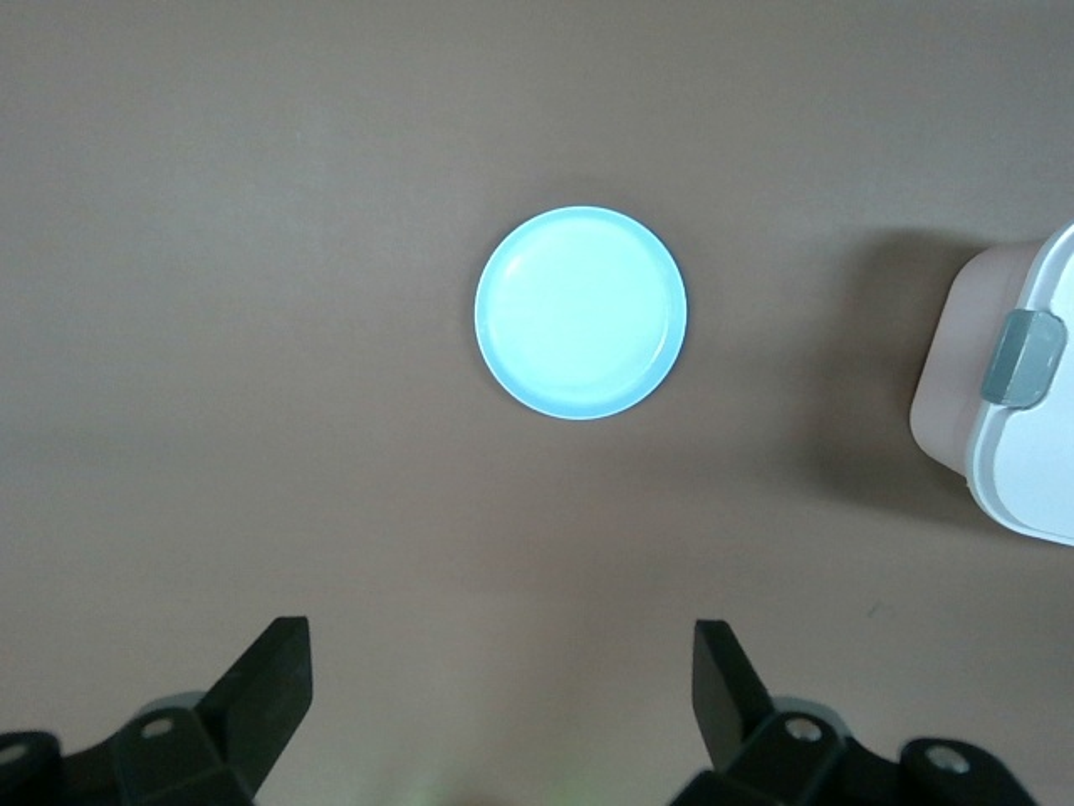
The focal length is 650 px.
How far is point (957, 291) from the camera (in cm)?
55.1
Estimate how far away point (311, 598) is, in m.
0.650
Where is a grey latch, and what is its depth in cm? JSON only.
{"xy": [1024, 360], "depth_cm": 43.3}
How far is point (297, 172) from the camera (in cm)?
57.0
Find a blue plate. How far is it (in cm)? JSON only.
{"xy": [581, 313], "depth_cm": 58.2}
